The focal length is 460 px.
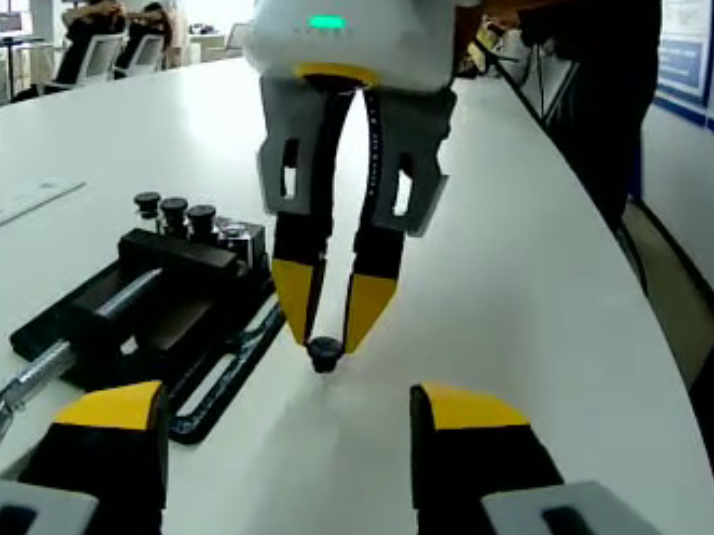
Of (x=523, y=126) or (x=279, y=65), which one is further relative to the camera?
(x=523, y=126)

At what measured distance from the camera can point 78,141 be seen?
578 mm

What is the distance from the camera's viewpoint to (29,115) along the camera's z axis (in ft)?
2.341

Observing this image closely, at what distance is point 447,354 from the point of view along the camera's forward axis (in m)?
0.270

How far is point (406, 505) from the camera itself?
0.586 ft

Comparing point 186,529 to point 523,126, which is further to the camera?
point 523,126

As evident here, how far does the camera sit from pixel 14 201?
0.379 metres

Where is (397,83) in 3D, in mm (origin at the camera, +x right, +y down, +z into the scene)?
(15, -63, 148)

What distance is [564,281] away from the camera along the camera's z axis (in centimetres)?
35.2

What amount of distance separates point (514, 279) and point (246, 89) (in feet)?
3.073

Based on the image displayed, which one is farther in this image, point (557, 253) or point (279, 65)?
point (557, 253)

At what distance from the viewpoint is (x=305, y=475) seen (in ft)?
0.619

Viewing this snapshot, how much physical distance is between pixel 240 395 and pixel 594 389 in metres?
0.201

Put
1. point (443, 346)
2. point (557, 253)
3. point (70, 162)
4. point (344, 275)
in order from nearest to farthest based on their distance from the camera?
point (443, 346) < point (344, 275) < point (557, 253) < point (70, 162)

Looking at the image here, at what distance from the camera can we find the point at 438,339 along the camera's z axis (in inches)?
11.08

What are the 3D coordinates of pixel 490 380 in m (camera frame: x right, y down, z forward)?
(0.077, 0.067, 0.251)

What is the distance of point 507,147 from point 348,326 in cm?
60.5

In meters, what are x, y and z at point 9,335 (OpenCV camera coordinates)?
(-0.212, 0.054, 0.224)

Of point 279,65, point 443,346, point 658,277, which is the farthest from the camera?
point 658,277

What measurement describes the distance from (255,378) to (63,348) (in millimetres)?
101

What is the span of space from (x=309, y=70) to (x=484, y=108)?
3.327 ft

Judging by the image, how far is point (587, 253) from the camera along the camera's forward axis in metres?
0.399

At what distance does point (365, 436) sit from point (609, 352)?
17.6cm
